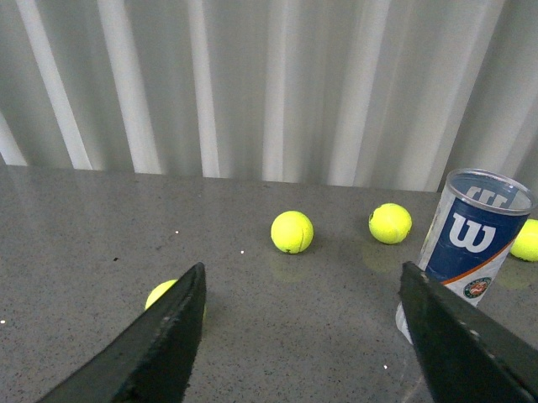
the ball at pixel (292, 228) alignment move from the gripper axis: Right by 2.7 cm, down by 21.4 cm
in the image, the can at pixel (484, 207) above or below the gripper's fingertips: Above
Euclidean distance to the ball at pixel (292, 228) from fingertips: 40.6 cm
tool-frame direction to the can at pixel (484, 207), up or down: Down
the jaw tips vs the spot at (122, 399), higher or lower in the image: Higher
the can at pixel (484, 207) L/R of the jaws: Right
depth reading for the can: 28.0 cm
